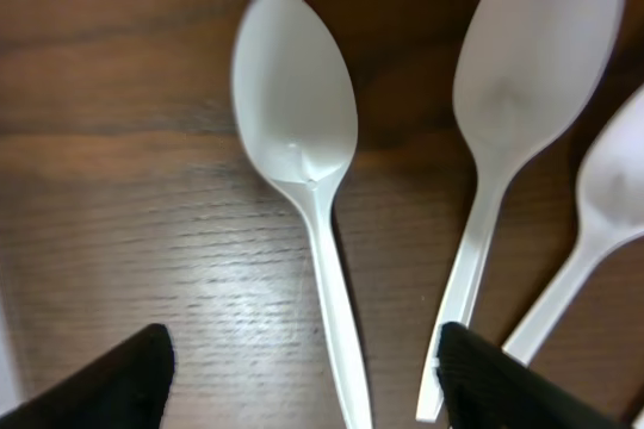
The gap from the gripper tips to the white plastic spoon seen at <631, 171> is around 12 cm.
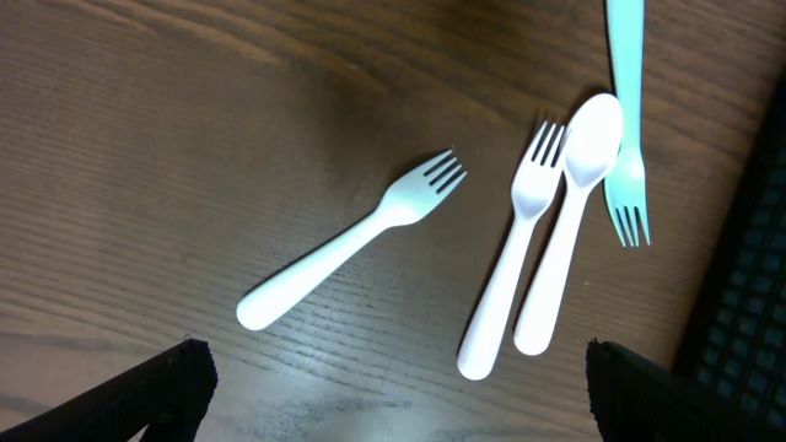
The gap from the gripper tips to the spoon seen at <593, 130> is around 20 cm.
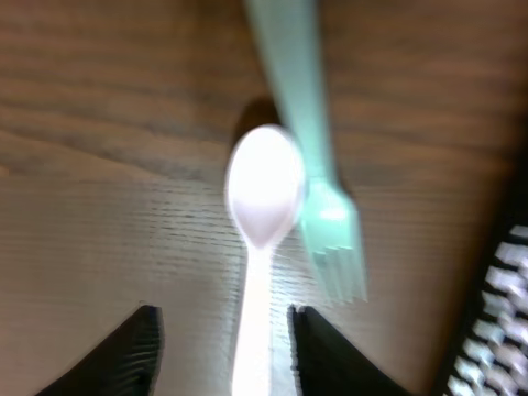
The gap from the gripper tips to the spoon is around 7 cm.
